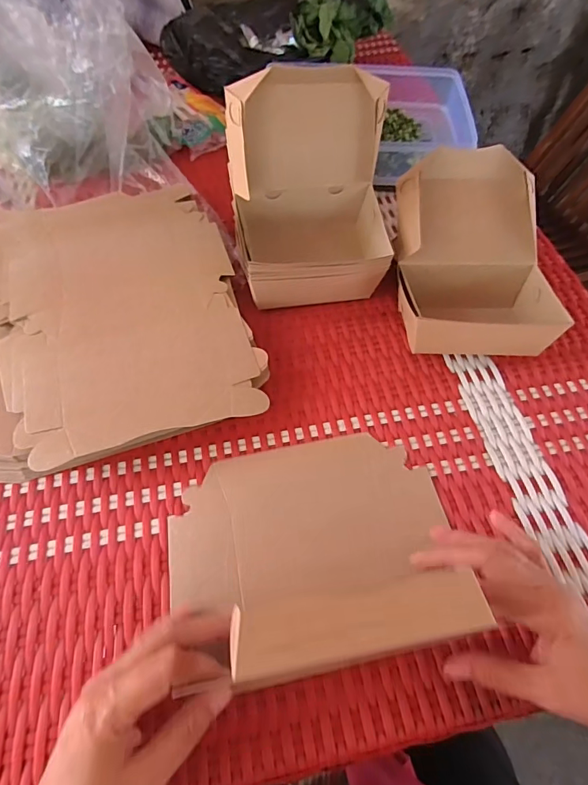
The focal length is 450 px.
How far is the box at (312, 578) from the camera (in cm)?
33.8
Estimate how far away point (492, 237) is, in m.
0.382
